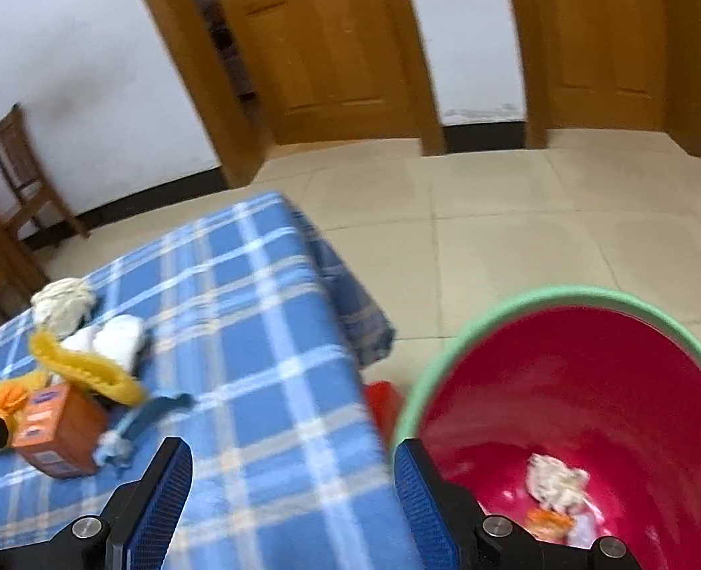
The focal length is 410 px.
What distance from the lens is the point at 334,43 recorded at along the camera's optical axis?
1.61 m

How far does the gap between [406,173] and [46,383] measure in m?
1.48

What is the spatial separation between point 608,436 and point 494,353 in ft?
0.56

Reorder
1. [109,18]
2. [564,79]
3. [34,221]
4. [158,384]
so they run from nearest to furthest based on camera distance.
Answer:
[158,384] < [109,18] < [564,79] < [34,221]

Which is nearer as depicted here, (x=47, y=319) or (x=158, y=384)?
(x=158, y=384)

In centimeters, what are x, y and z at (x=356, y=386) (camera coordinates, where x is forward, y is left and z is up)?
(22.1, -0.4, -5.5)

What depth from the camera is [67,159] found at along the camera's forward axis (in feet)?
5.70

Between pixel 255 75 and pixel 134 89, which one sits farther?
pixel 255 75

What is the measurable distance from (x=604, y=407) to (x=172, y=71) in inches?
71.68

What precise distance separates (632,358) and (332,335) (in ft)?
0.74

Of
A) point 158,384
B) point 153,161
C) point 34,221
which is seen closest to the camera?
point 158,384

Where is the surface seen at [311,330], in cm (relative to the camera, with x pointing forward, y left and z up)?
(25.8, 2.5, -2.9)

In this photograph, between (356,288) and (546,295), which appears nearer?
(546,295)

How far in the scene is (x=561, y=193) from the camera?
1.28m

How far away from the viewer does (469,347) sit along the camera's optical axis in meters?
0.26

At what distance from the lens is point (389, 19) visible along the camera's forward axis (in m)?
1.43

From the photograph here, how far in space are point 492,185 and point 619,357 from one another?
1.24 m

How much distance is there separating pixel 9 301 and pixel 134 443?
2.35 metres

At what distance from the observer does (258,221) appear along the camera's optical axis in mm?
385

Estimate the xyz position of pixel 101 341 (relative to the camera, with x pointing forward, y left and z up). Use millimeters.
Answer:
(253, 176, -37)

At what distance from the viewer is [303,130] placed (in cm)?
198.9

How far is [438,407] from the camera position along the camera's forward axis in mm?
261

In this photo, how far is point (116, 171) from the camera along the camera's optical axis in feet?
5.95
